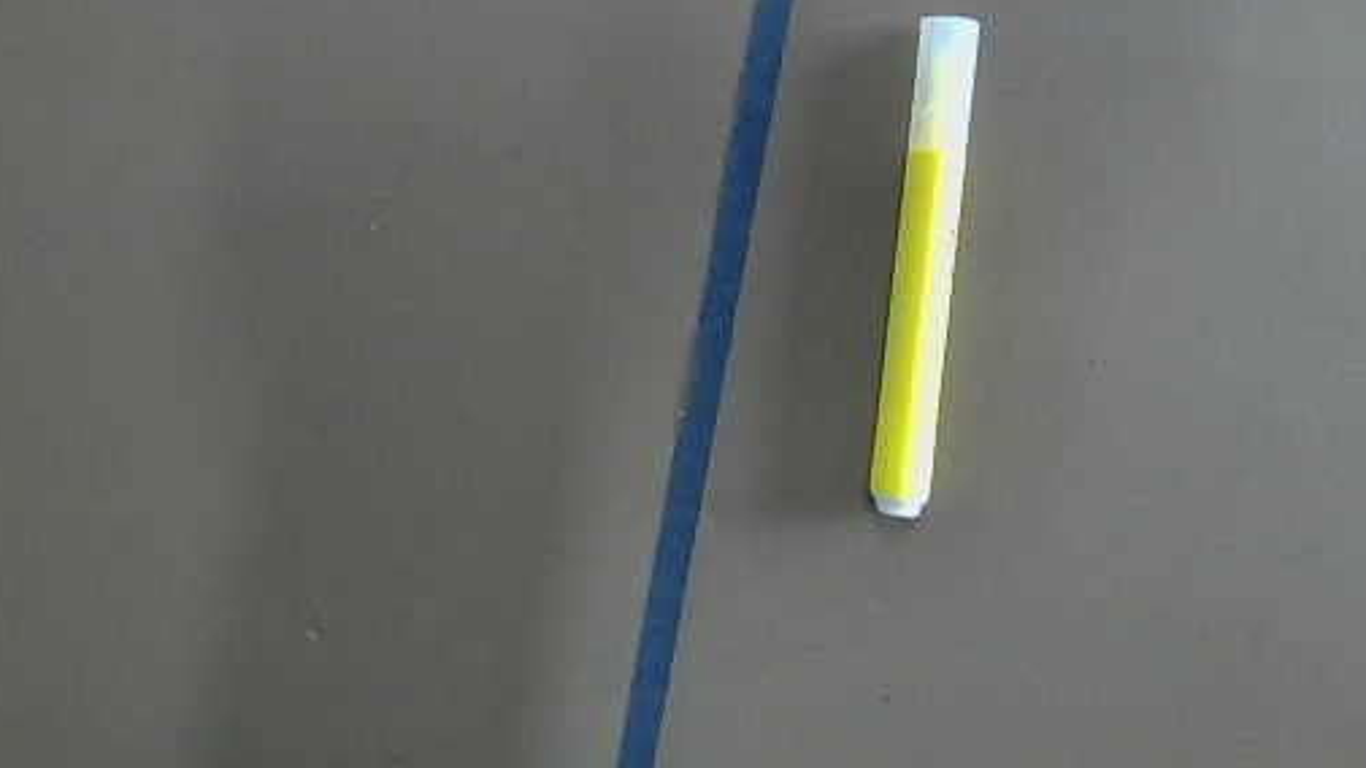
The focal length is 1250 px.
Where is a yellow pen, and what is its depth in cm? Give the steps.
Pixel: (918, 317)
Edge pixels: (897, 514), (952, 17)
Size in the image = √((952 - 897)² + (514 - 17)²) = 500 px
Physical size ≈ 13.1 cm
Depth = focal length · physical size / size in the image = 1250 · 13.1 / 500 = 32.8 cm
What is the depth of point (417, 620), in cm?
34.3
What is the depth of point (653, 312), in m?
0.342
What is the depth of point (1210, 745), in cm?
33.9
